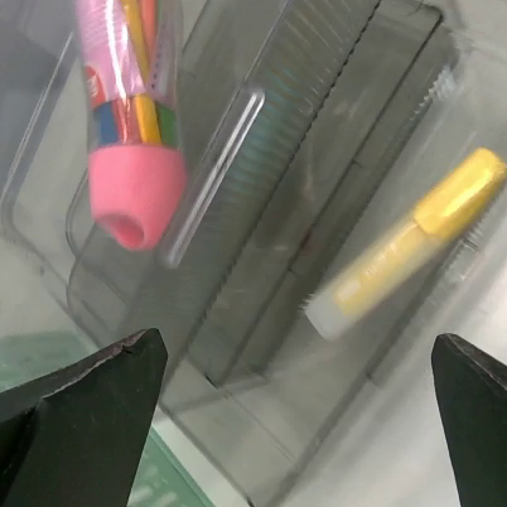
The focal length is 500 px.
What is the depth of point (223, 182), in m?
0.18
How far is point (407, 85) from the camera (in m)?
0.26
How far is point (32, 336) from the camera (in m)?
0.39
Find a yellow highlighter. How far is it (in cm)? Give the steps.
Location: (411, 246)
Opposite edges: (315, 328), (502, 161)
Size in the image = sqrt((502 - 315)**2 + (328 - 161)**2) = 251 px
True size ~ 11.8 cm
Depth = focal length * true size / size in the image = 500 * 11.8 / 251 = 23.5 cm
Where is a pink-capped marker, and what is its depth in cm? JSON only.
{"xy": [128, 120], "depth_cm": 20.3}
